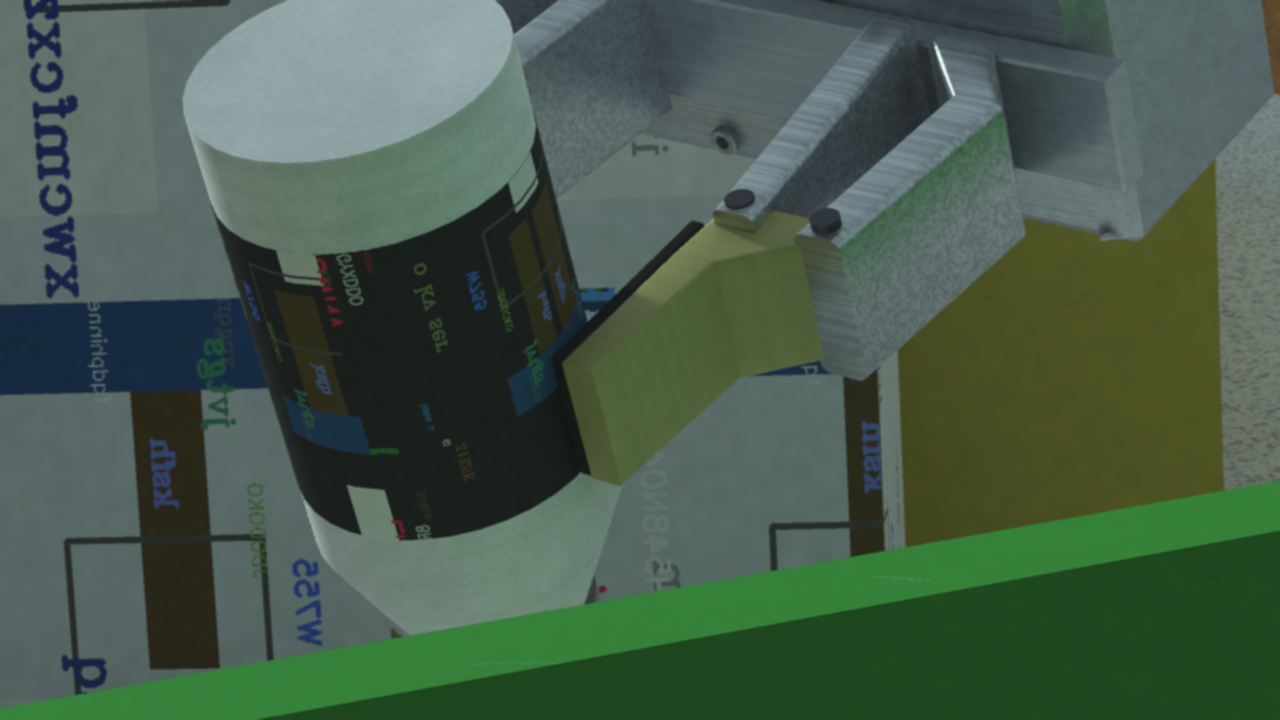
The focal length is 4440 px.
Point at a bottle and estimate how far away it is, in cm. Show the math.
Pixel: (406, 299)
Opposite edges: (256, 350), (573, 266)
Size in the image = √((573 - 256)² + (350 - 266)²) = 328 px
Physical size ≈ 4.6 cm
Distance from the camera = focal length × physical size / size in the image = 4440 × 4.6 / 328 = 62.3 cm
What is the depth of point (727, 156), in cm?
86.8
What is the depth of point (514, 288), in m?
0.614
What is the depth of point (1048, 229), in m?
0.970
